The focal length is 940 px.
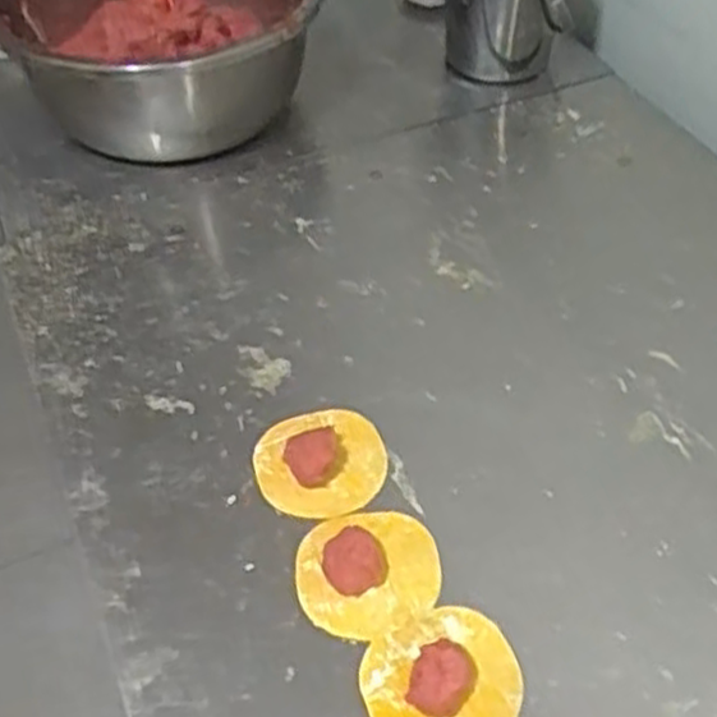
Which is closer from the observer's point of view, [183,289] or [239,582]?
[239,582]

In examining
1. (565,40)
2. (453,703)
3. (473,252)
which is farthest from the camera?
(565,40)

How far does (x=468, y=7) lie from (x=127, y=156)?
0.323 m

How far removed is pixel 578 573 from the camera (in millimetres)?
541

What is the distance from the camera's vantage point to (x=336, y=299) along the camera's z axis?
0.680 m

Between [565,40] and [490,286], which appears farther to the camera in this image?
[565,40]

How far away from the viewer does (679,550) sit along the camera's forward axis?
54.4cm

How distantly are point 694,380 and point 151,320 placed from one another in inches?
14.93

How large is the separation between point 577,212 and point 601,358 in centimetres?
15.2

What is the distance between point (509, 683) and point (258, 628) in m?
0.139

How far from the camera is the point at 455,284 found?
69.3cm

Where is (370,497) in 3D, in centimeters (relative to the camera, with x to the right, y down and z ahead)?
(0.7, 8.5, 57.4)

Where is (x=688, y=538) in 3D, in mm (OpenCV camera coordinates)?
(194, 106, 548)

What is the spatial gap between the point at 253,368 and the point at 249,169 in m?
0.219

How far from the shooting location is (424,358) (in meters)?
0.635

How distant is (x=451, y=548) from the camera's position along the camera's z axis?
1.825 feet

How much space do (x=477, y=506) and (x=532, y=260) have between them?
0.712ft

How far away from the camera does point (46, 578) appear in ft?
4.572

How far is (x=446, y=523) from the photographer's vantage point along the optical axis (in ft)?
1.860

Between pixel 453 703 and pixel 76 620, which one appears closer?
pixel 453 703

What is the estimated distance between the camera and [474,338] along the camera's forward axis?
2.127 ft

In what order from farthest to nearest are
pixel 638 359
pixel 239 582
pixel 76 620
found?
pixel 76 620, pixel 638 359, pixel 239 582

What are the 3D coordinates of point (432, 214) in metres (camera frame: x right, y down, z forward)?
(0.059, -0.115, 0.742)
